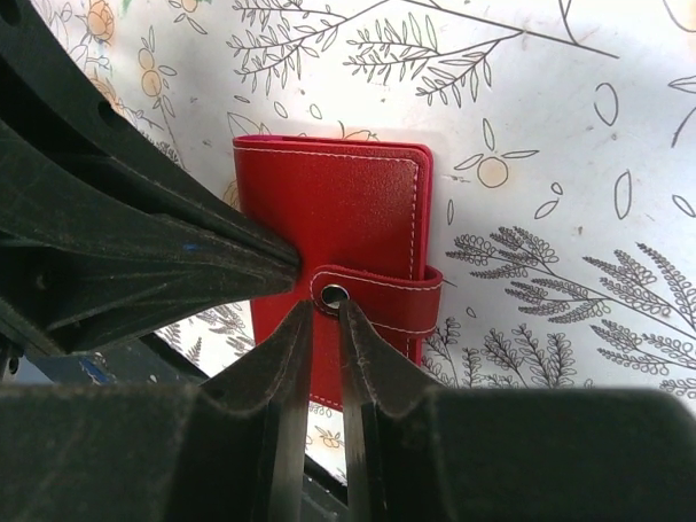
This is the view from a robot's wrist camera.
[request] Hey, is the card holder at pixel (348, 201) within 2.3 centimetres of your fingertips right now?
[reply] No.
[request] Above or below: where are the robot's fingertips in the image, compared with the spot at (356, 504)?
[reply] Above.
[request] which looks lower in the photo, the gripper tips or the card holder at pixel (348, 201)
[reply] The gripper tips.
